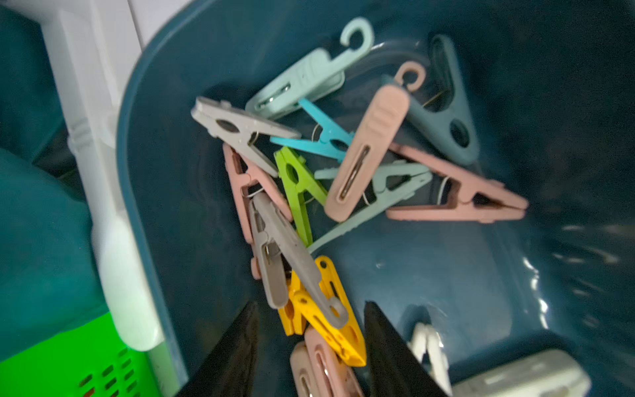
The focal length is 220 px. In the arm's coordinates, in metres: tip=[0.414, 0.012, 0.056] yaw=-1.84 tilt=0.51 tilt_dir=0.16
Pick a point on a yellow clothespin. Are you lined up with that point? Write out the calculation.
Yellow clothespin: at (353, 345)
Where the gripper would land: (315, 307)
Error right in the picture ≈ 0.017 m
Error up in the picture ≈ -0.023 m
Picture right, in the arm's axes = (cos(yaw), sin(yaw)) = (cos(-1.84), sin(-1.84)) = (-0.266, -0.964)
Picture up, in the arm's axes = (-sin(yaw), cos(yaw)) = (0.964, -0.266)
Move = error right · picture right + error up · picture up = 0.017 · (-0.266, -0.964) + (-0.023) · (0.964, -0.266) = (-0.027, -0.010) m
Target = tip + move = (0.414, 0.012) + (-0.027, -0.010) = (0.387, 0.002) m
Distance to move = √((-0.027)² + (-0.010)²) = 0.029 m
Lined up (within 0.02 m)? 0.029 ≥ 0.02, so no
